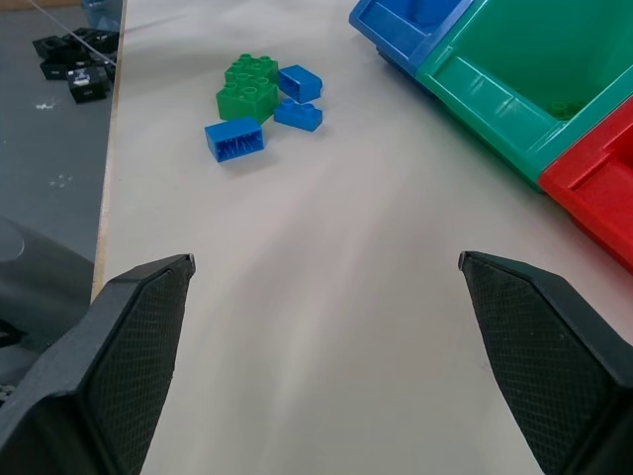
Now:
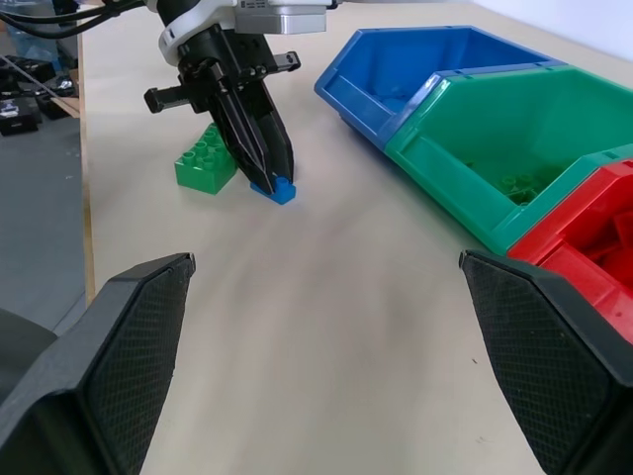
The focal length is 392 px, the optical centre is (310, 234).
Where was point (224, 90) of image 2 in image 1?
moved
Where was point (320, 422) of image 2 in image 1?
[314, 332]
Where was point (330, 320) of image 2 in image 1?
[339, 240]
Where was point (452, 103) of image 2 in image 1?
[495, 15]
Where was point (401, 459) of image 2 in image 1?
[394, 374]
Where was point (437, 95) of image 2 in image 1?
[478, 7]
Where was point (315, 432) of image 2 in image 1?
[307, 342]
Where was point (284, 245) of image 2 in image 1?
[301, 171]
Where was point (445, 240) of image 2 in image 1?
[477, 170]
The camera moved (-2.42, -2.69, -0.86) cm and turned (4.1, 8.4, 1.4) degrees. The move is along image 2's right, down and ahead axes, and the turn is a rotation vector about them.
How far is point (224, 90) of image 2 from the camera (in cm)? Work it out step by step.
In image 1: it moved, so can't triangulate
Depth by eye ≈ 23.8 cm
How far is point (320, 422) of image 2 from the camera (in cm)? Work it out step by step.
In image 1: (314, 332)
Lens distortion: small
Without the rotation = (314, 332) rotated by (-4.1, -8.4, -1.4) degrees = (258, 364)
Disparity in x = 258 − 320 = -62 px
Pixels from centre = 258 − 310 = -52 px
Depth = (focal length × move right − pixels from centre × move ahead) / disparity = (392 × (-2.42) − (-52) × (-0.86)) / (-62) = (-948.64 − 44.72) / (-62) = -993.36 / (-62) = 16.0 cm
